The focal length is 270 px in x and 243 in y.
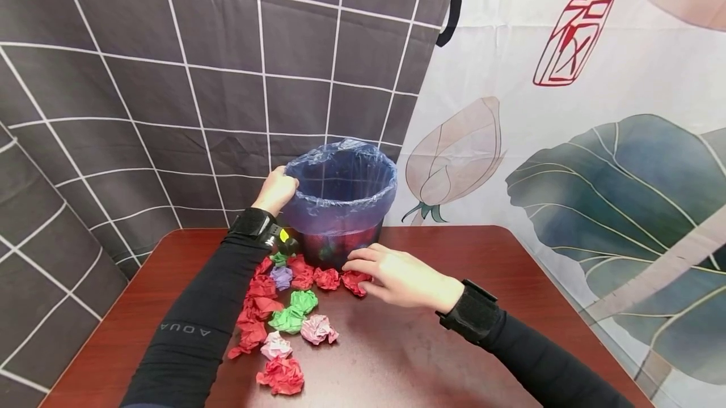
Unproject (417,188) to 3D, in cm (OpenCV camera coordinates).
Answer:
(15.7, -4.7, 72.0)

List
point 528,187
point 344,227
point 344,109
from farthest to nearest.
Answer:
point 528,187 → point 344,109 → point 344,227

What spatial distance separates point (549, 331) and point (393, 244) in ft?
1.289

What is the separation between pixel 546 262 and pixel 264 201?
2.446 ft

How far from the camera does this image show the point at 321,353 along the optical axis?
0.495m

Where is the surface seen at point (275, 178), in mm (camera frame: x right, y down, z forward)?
(-146, -49, 464)

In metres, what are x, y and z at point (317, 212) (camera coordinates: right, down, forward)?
(-0.074, 0.018, 0.467)

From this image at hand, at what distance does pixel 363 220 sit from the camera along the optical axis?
0.507 metres

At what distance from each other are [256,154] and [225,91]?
148 mm

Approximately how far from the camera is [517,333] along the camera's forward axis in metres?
0.336

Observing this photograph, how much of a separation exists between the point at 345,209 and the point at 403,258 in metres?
0.140

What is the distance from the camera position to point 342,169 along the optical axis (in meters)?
0.650

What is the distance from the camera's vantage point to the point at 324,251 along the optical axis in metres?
0.592

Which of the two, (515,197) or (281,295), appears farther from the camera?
(515,197)

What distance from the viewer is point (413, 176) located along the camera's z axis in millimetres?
694

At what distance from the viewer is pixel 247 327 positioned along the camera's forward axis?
0.492 metres

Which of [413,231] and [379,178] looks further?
[413,231]

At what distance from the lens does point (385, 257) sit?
1.307ft

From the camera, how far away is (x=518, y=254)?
2.399 ft

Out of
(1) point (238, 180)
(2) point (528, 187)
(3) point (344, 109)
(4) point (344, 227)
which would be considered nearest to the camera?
(4) point (344, 227)

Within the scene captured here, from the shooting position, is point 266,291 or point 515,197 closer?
point 266,291

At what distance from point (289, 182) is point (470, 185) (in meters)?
0.488

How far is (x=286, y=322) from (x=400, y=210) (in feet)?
1.427
